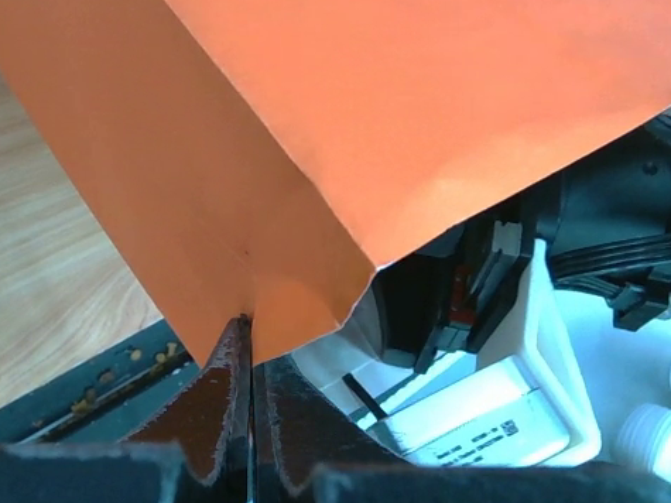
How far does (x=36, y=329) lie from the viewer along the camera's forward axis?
304 mm

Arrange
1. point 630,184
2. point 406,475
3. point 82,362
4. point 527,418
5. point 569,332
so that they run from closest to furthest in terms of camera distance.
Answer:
point 406,475
point 527,418
point 630,184
point 82,362
point 569,332

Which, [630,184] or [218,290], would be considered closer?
[218,290]

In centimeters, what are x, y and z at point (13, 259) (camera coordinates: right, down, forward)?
(-16.3, 0.4, 29.1)

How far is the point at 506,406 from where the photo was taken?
14.4 centimetres

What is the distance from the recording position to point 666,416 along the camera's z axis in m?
0.731

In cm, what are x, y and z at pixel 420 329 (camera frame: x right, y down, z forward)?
(2.9, 2.8, 22.4)

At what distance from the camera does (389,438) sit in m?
0.146

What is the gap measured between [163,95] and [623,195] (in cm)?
12.8

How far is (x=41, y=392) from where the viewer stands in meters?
0.322

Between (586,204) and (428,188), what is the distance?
0.281 ft

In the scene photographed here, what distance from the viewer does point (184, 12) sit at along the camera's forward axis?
0.380ft

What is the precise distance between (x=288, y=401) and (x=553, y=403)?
0.076m

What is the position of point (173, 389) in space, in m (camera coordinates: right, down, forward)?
(-0.099, 0.084, 0.361)

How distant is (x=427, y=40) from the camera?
12.9 cm

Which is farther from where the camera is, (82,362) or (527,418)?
(82,362)

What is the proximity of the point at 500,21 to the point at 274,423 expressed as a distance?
0.327 feet

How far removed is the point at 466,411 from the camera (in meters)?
0.145

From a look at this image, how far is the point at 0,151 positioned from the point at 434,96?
9.48 inches

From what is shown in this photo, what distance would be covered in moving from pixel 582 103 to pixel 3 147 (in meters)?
0.259

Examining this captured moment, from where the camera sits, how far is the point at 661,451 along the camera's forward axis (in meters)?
0.706

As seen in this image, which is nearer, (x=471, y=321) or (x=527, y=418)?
(x=527, y=418)

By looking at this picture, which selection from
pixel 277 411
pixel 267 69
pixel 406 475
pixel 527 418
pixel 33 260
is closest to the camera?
pixel 406 475
